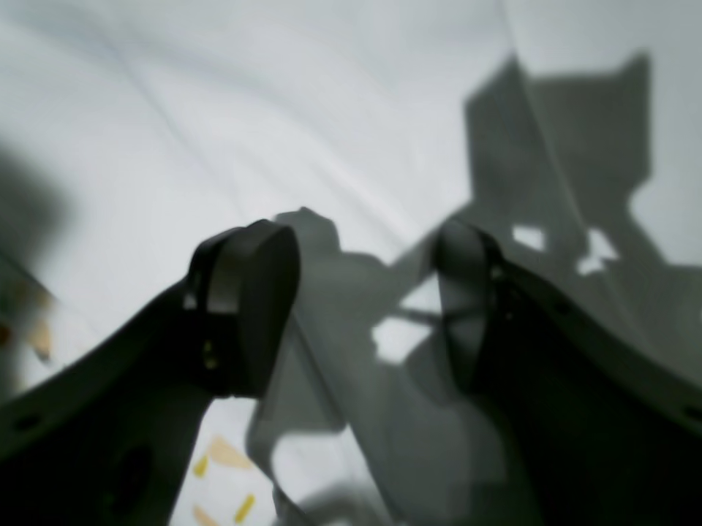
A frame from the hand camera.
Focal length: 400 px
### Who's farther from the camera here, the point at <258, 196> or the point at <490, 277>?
the point at <258, 196>

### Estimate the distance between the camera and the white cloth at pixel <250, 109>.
0.149 metres

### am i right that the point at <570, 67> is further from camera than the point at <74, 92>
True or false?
false

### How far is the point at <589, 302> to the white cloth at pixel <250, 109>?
0.134 metres

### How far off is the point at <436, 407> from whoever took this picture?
0.135 metres

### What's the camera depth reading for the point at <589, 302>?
0.124 metres

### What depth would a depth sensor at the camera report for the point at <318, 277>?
0.142 metres

